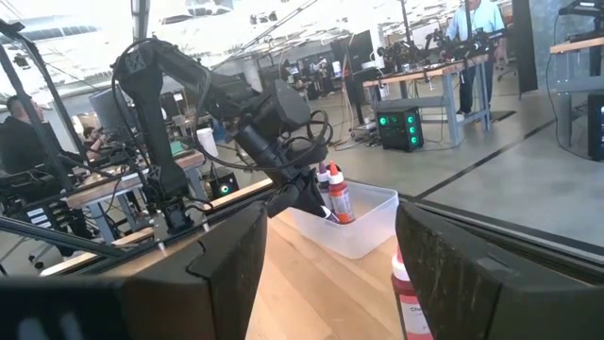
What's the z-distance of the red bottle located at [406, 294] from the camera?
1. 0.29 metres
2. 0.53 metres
1
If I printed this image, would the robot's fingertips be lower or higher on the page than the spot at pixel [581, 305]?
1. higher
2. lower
1
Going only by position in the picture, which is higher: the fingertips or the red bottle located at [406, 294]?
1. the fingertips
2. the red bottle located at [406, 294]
1
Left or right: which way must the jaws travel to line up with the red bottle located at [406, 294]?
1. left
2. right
2
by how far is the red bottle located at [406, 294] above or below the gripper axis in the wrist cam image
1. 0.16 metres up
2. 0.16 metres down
2
